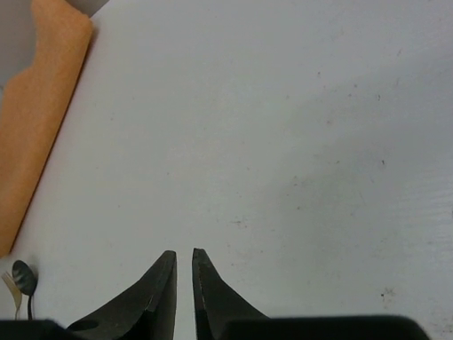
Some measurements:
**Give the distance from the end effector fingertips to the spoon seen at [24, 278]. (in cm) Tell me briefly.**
The spoon seen at [24, 278] is located 42.0 centimetres from the end effector's fingertips.

